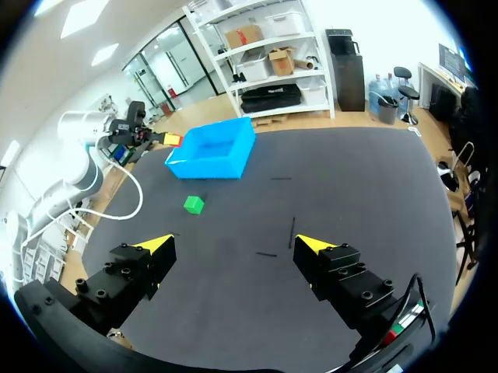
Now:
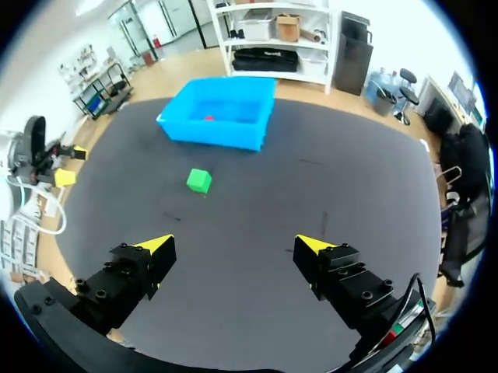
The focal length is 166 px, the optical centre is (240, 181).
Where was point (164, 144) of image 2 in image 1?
[172, 182]
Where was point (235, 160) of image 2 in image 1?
[223, 187]
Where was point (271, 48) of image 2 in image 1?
[274, 85]
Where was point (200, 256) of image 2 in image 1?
[191, 262]
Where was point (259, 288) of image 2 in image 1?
[234, 289]
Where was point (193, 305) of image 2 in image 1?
[181, 303]
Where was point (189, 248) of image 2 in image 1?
[184, 256]
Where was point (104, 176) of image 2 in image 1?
[127, 209]
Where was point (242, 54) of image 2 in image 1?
[248, 96]
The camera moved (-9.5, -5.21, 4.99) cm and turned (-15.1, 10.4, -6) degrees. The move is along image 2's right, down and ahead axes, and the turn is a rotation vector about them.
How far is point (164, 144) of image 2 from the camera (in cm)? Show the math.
Match in image 1: (172, 182)
Lens distortion: too large to triangulate
Depth ≈ 36.9 cm
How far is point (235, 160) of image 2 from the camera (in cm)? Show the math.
Match in image 1: (223, 187)
Lens distortion: small
Without the rotation = (223, 187) rotated by (15.1, -10.4, 6) degrees = (192, 138)
Disparity in x = 192 − 235 = -43 px
Pixels from centre = 192 − 240 = -48 px
Depth = (focal length × move right − pixels from centre × move ahead) ÷ disparity = (166 × (-9.5) − (-48) × 4.99) ÷ (-43) = (-1577 − (-239.52)) ÷ (-43) = -1337.48 ÷ (-43) = 31.1 cm
